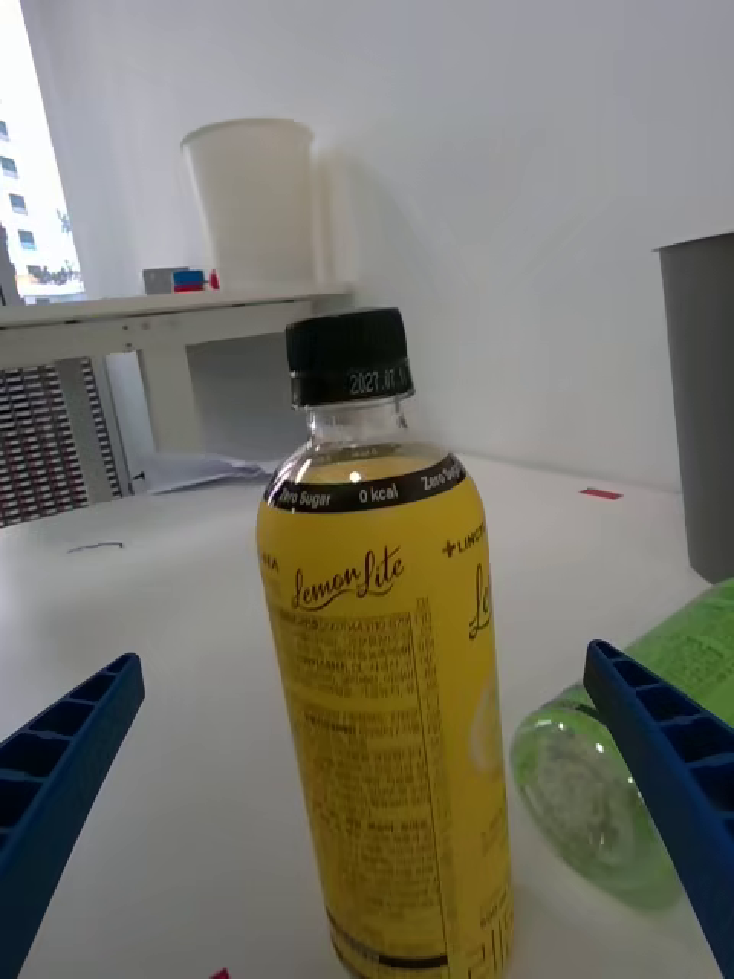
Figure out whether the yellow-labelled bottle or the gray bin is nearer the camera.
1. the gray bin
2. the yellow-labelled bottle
2
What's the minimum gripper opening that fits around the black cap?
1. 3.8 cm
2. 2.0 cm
2
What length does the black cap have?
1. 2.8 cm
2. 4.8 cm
1
